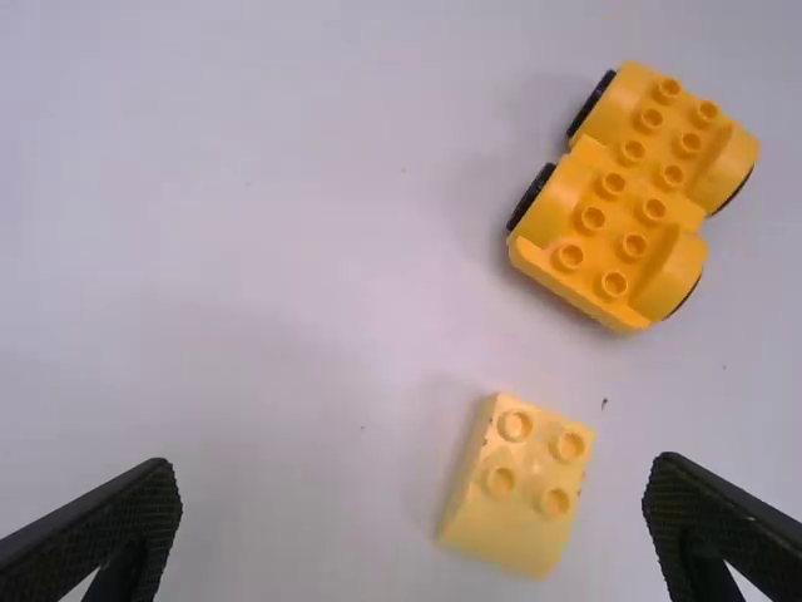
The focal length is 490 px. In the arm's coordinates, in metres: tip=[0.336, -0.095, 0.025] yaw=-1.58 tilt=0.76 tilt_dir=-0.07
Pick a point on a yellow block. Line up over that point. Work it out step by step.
Yellow block: at (514, 501)
Where the gripper would land: (403, 474)
Error right in the picture ≈ 0.030 m
Error up in the picture ≈ -0.007 m
Picture right, in the arm's axes = (cos(yaw), sin(yaw)) = (cos(-1.58), sin(-1.58)) = (-0.009, -1.000)
Picture up, in the arm's axes = (-sin(yaw), cos(yaw)) = (1.000, -0.009)
Move = error right * picture right + error up * picture up = 0.030 * (-0.009, -1.000) + (-0.007) * (1.000, -0.009) = (-0.007, -0.030) m
New position = tip + move = (0.336, -0.095) + (-0.007, -0.030) = (0.329, -0.125) m
Distance to move = sqrt((-0.007)^2 + (-0.030)^2) = 0.031 m
Lined up already (within 0.02 m)? 0.031 >= 0.02, so no
